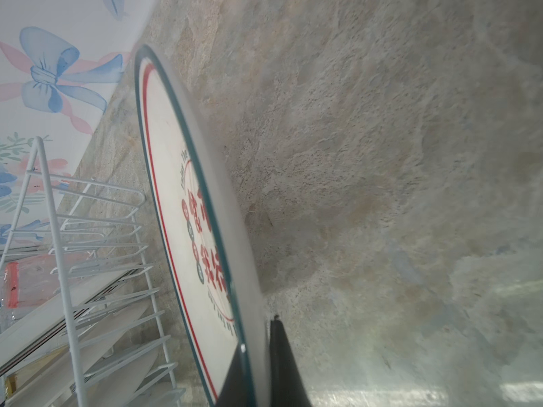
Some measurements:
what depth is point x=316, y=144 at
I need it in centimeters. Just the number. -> 17.0
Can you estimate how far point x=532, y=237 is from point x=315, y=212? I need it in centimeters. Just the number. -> 10.8
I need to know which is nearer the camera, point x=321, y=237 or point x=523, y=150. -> point x=523, y=150
